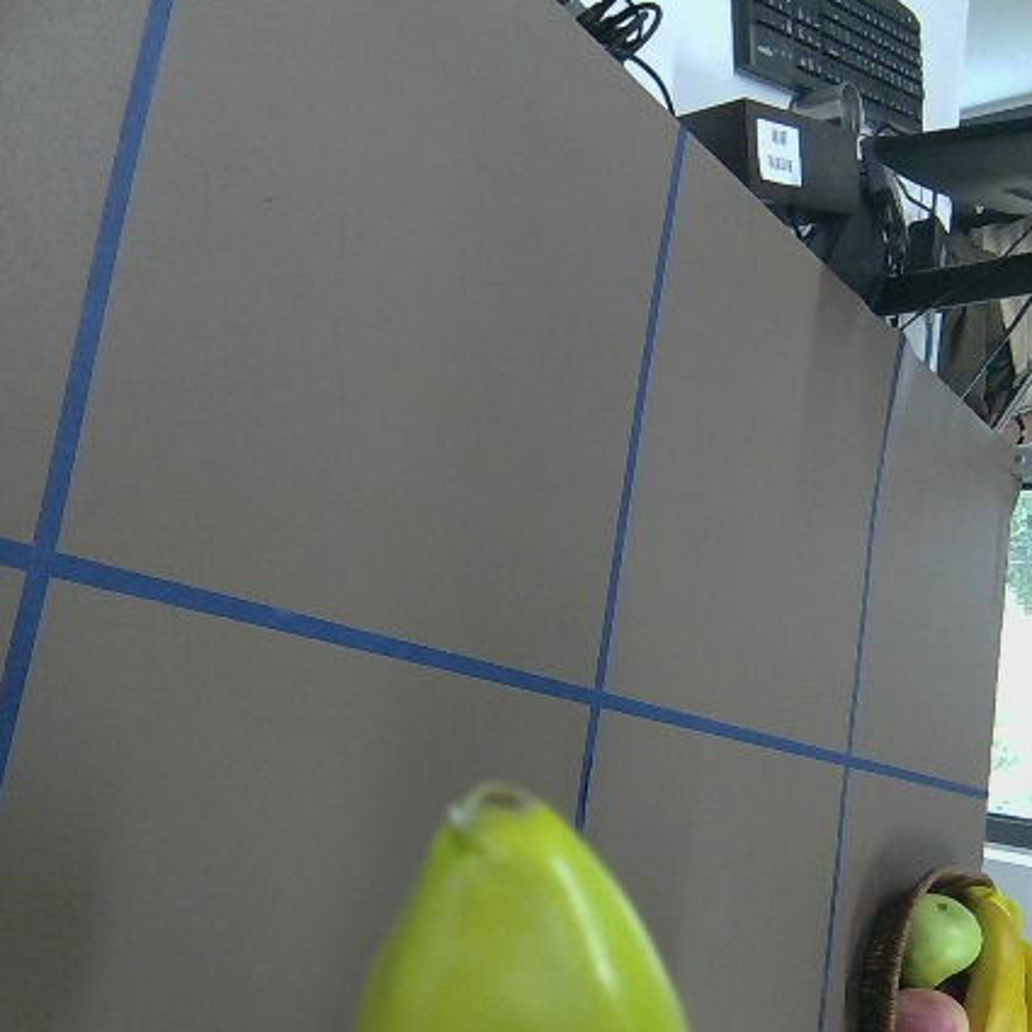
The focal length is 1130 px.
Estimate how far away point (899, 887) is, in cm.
107.2
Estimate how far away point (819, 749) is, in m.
0.94
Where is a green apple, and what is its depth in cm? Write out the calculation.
Pixel: (940, 933)
Edges: (938, 983), (951, 897)
Apparent size = √((951 - 938)² + (983 - 897)²) = 87 px
Actual size ≈ 7.7 cm
Depth = focal length × actual size / apparent size = 1130 × 7.7 / 87 = 100.0 cm
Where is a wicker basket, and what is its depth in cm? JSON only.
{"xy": [887, 938], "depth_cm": 100.5}
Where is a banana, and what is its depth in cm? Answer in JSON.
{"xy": [996, 994], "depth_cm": 99.8}
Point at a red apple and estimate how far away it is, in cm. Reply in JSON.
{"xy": [931, 1018], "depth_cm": 96.5}
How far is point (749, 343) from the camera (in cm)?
84.7
